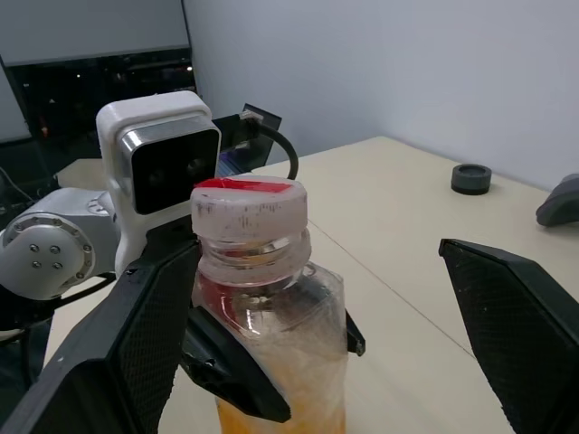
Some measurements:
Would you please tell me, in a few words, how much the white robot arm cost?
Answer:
Sorry, the photo can't tell.
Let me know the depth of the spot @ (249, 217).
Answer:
0.101 m.
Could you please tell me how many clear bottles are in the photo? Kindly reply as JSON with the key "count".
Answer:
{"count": 1}
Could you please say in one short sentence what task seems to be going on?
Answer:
A robot gripper seems to be holding a bottle above a table, perhaps handing it to another gripper.
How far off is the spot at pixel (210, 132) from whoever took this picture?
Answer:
That's 0.149 m.
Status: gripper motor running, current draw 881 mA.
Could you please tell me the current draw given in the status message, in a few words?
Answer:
It is 881 mA.
